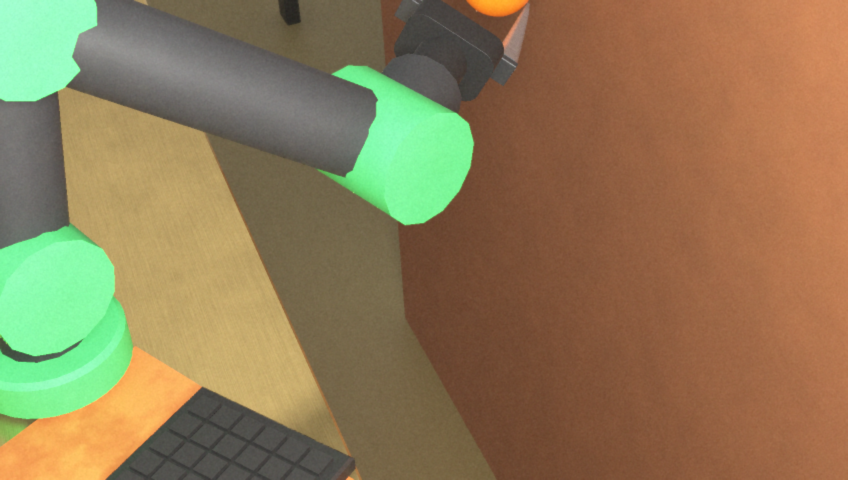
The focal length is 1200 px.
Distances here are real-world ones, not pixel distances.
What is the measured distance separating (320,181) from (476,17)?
108.9 cm

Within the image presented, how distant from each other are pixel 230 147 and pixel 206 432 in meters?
1.748

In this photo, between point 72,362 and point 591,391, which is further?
point 591,391

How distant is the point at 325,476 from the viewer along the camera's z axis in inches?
30.28

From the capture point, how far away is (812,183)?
0.812 meters

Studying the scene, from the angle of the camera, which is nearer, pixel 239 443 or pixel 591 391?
pixel 239 443

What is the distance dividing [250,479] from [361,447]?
3.567 ft

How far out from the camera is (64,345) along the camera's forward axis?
2.677ft

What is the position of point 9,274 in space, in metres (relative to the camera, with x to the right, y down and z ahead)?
(-0.262, 0.022, 0.761)

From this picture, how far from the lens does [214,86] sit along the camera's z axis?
76.5 centimetres

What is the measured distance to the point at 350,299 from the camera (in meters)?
2.111

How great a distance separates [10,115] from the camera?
0.728 metres

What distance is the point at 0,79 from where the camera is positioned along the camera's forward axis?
694mm

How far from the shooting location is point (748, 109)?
2.832 feet

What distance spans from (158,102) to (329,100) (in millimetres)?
115

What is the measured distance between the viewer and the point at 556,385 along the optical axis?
1.417 meters

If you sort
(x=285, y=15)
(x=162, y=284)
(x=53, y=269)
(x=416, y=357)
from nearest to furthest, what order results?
(x=53, y=269), (x=162, y=284), (x=416, y=357), (x=285, y=15)

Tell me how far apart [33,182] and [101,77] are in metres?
0.083

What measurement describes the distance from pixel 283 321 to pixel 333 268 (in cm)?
127.4

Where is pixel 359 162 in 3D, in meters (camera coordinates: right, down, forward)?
(-0.044, -0.053, 0.829)

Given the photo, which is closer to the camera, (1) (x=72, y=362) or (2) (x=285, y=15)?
(1) (x=72, y=362)

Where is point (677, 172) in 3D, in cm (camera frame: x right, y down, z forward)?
(20.9, -5.6, 99.1)

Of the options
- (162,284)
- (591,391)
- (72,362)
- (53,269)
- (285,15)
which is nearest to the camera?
(53,269)
